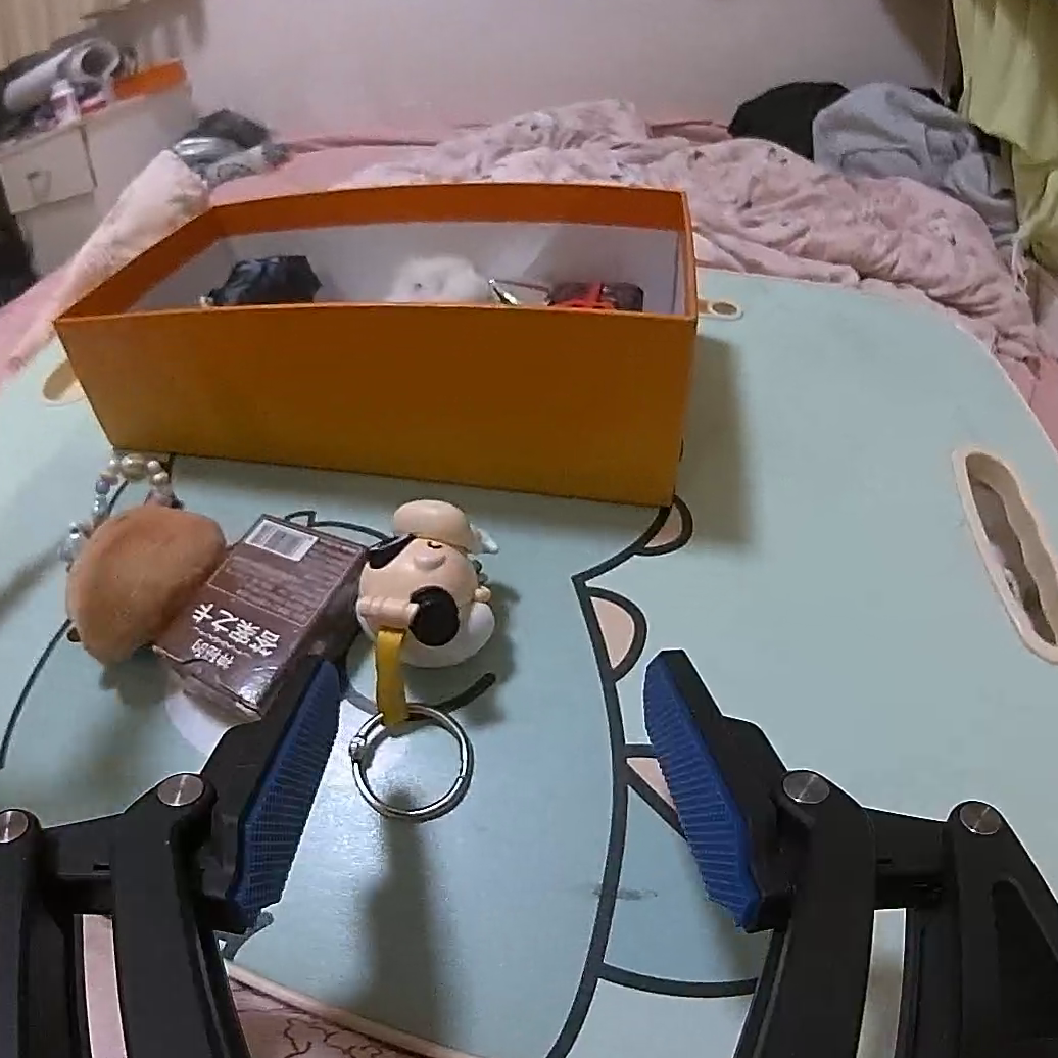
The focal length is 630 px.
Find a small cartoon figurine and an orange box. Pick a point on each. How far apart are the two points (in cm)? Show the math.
Small cartoon figurine: pixel (425, 611), depth ≈ 13.3 cm
Orange box: pixel (532, 399), depth ≈ 18.3 cm
Difference across the image ≈ 5.9 cm
Depth difference = 18.3 − 13.3 = 5.0 cm
Total distance = √(difference across the image² + depth difference²) = √(5.9² + 5.0²) = 7.7 cm
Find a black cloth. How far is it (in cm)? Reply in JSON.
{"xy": [782, 113], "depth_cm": 94.9}
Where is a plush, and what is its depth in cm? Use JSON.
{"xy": [146, 561], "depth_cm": 16.0}
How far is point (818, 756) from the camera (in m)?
0.13
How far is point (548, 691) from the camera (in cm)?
15.5
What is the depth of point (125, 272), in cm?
23.7
